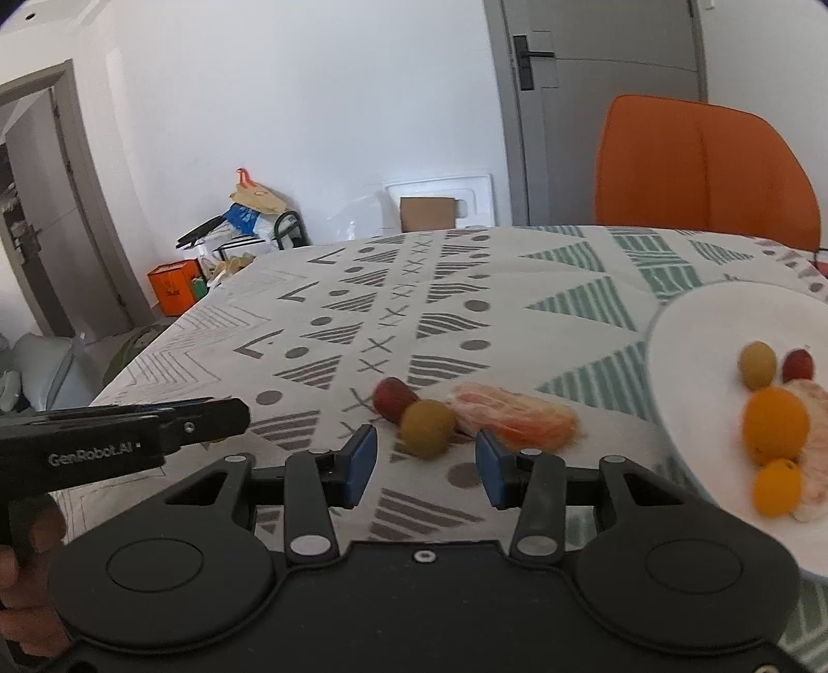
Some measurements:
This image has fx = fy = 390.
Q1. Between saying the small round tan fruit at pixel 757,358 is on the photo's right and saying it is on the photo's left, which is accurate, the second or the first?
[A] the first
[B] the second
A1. A

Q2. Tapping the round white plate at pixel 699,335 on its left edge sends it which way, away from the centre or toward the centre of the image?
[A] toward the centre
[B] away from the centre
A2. B

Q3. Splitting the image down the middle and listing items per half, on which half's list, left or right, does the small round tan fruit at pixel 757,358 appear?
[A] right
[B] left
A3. A

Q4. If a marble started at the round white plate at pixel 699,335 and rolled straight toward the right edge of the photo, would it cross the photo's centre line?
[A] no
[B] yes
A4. A

